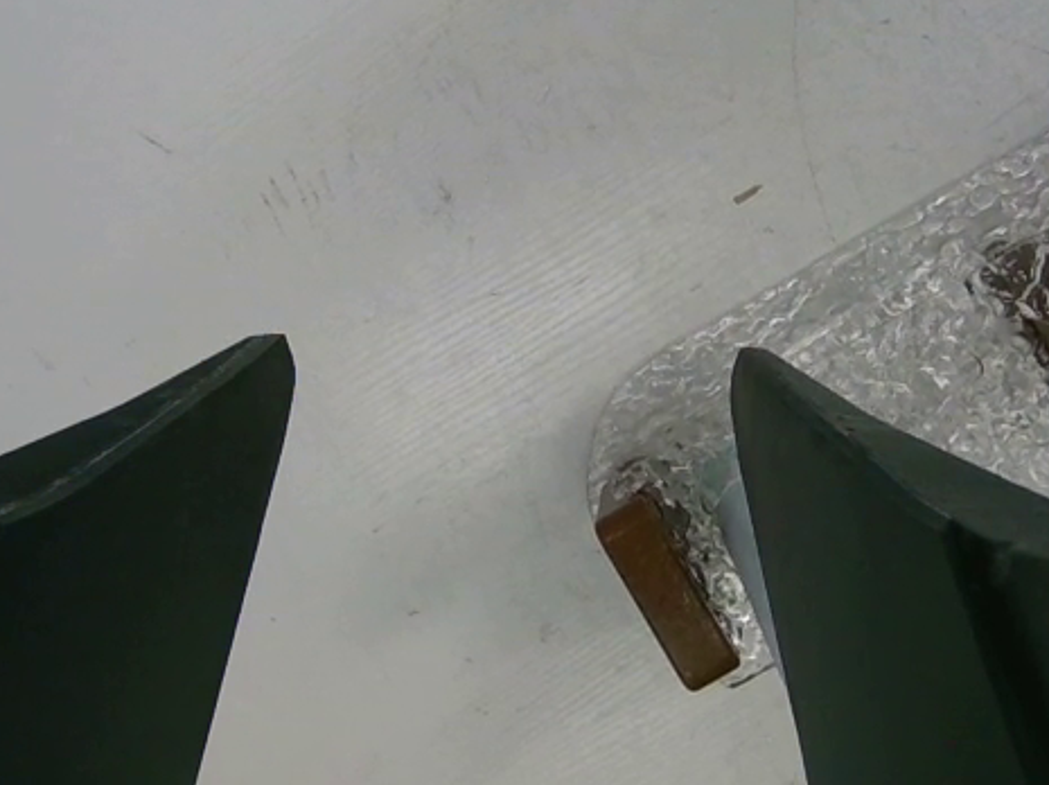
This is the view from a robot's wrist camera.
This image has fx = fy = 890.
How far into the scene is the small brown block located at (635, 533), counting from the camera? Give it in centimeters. That's 27.7cm.
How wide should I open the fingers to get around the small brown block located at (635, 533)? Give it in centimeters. 1.9cm wide.
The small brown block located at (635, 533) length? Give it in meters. Approximately 0.058m.
